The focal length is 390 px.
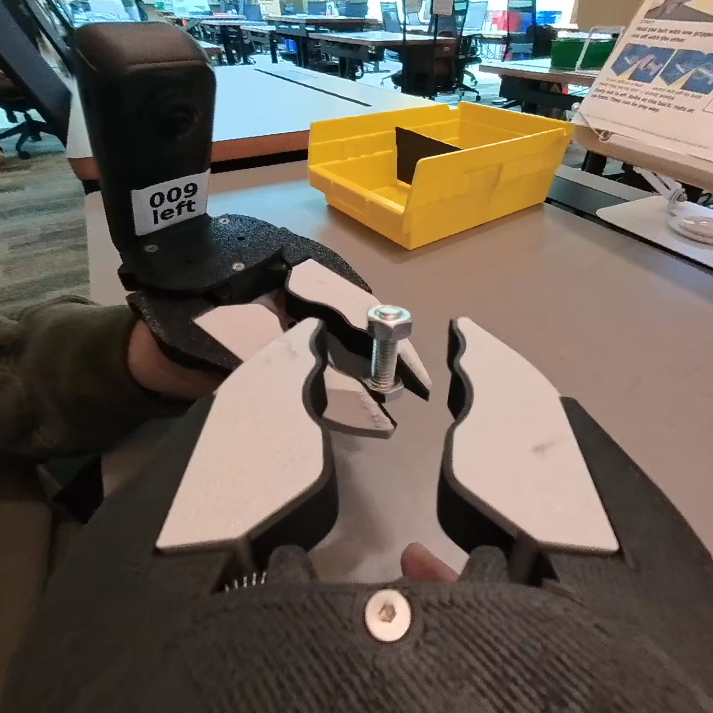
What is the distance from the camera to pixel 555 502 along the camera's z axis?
0.066 m

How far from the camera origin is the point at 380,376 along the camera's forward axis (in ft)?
0.515

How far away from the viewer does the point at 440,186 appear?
0.402 meters

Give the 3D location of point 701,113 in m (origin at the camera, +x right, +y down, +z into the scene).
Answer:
(0.339, -0.237, 0.341)

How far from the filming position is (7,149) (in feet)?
11.705

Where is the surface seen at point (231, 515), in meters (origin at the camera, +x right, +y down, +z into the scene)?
(-0.020, 0.027, 0.069)

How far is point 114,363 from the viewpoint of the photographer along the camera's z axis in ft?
0.706

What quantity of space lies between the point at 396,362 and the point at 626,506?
4.17 inches

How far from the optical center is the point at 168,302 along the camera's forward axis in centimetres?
17.4

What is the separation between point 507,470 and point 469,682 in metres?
0.036

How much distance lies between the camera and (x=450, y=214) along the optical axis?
441 millimetres

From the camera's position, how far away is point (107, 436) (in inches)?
9.68

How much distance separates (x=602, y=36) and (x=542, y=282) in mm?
2235

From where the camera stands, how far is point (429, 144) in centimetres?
51.6

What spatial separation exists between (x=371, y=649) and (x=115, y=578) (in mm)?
40

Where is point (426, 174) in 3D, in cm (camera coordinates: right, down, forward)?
(7.4, -18.5, 38.0)
